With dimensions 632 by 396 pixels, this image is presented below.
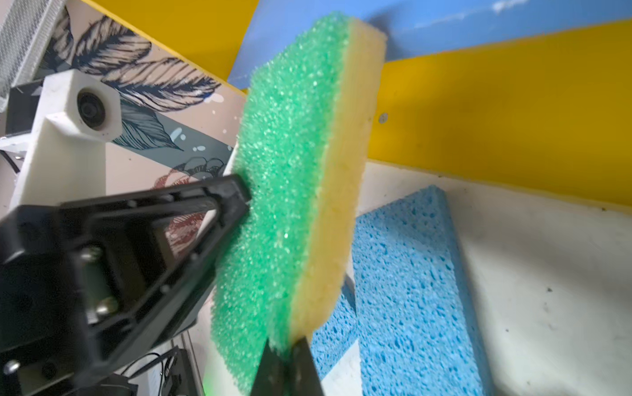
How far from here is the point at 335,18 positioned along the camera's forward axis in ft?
0.29

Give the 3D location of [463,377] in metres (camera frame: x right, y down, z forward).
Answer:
(0.074, 0.085, 0.168)

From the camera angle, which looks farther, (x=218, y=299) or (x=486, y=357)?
(x=486, y=357)

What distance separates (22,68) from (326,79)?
1.746 feet

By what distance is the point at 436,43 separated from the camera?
8.2 cm

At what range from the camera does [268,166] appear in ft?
0.37

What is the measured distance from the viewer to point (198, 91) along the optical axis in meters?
0.56

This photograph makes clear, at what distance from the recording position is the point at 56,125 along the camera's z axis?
140 millimetres

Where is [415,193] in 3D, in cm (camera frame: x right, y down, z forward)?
(6.9, -0.4, 22.0)

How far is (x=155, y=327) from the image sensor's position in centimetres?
12.0

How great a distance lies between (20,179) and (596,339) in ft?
0.89

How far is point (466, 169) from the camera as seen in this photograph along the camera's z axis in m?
0.20

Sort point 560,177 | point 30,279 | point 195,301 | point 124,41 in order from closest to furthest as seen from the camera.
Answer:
point 30,279 < point 195,301 < point 560,177 < point 124,41

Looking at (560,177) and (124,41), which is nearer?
(560,177)

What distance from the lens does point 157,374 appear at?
47.6 centimetres

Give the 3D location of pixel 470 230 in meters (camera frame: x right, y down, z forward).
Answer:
(0.096, 0.018, 0.201)

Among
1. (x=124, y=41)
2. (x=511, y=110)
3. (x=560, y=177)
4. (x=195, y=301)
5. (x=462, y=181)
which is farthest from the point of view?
(x=124, y=41)

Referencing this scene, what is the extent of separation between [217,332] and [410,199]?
0.496 feet

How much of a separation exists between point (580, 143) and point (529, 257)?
0.06 metres

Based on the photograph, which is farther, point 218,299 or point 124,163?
point 124,163

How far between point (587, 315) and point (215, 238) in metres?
0.17

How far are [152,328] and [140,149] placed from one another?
0.52 meters

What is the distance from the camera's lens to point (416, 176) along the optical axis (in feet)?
0.80
